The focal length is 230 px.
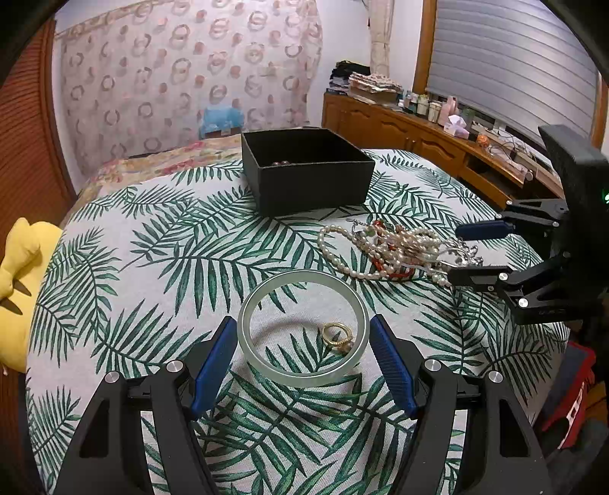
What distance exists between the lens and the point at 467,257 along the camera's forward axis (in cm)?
18.0

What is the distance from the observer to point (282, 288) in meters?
0.179

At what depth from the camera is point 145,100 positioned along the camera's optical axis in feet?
4.012

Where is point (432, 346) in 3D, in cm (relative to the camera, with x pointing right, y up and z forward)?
(9.8, -6.7, 15.1)

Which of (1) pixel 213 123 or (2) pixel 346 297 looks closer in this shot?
(2) pixel 346 297

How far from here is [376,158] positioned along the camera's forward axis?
0.392 m

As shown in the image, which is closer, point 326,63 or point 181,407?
point 181,407

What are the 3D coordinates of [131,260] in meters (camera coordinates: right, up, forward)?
(-0.167, -0.001, 0.182)

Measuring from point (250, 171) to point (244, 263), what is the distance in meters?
0.114

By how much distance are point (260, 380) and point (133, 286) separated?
5.34 inches

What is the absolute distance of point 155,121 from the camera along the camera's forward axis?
1.393 metres

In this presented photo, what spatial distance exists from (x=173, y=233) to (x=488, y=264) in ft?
1.172

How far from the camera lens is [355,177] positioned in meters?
0.238

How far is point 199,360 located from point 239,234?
0.156 meters

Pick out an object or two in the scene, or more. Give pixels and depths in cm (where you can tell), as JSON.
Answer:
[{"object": "wooden sideboard", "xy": [438, 141], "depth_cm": 107.1}, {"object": "palm-leaf tablecloth", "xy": [152, 267], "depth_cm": 18.0}, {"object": "black open box", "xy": [306, 168], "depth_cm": 21.1}, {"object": "yellow soft toy", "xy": [17, 282]}, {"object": "pale green bangle", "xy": [303, 329]}, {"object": "gold ring", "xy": [337, 336]}]

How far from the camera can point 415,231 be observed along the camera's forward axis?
0.236 meters

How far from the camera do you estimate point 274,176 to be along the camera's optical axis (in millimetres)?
205

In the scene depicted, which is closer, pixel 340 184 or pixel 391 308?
pixel 391 308
